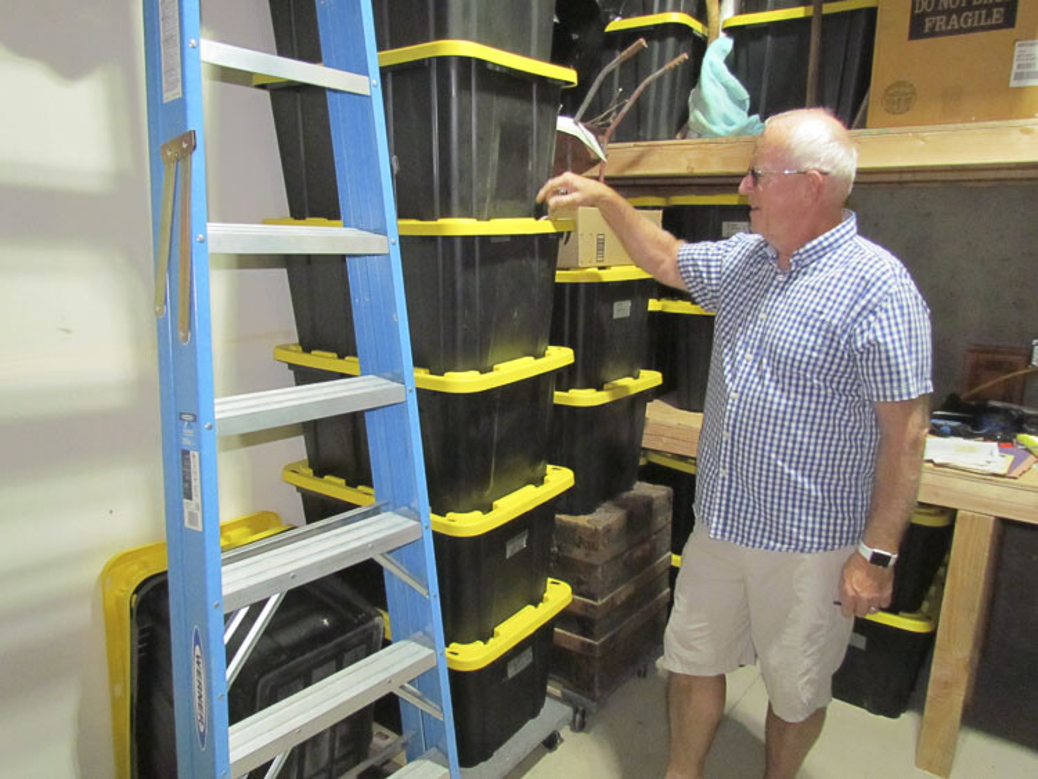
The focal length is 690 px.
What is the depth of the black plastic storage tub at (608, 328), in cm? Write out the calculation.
Endpoints: (600, 268), (600, 389)
Actual span: about 33.8 cm
Apparent span = 389 - 268 = 121 px
Depth = focal length * actual span / apparent span = 690 * 33.8 / 121 = 192.7 cm
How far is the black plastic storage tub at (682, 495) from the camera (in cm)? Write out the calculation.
Endpoints: (678, 456), (674, 554)
Actual span: about 33.5 cm
Apparent span = sqrt((678 - 674)^2 + (554 - 456)^2) = 98 px
Depth = focal length * actual span / apparent span = 690 * 33.5 / 98 = 235.9 cm
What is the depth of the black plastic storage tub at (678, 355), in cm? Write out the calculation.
Endpoints: (683, 300), (676, 408)
Actual span: about 36.3 cm
Apparent span = sqrt((683 - 676)^2 + (408 - 300)^2) = 108 px
Depth = focal length * actual span / apparent span = 690 * 36.3 / 108 = 231.9 cm
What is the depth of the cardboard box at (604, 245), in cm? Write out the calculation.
Endpoints: (554, 219), (662, 214)
Actual span: about 28.7 cm
Apparent span = sqrt((662 - 554)^2 + (219 - 214)^2) = 108 px
Depth = focal length * actual span / apparent span = 690 * 28.7 / 108 = 183.4 cm
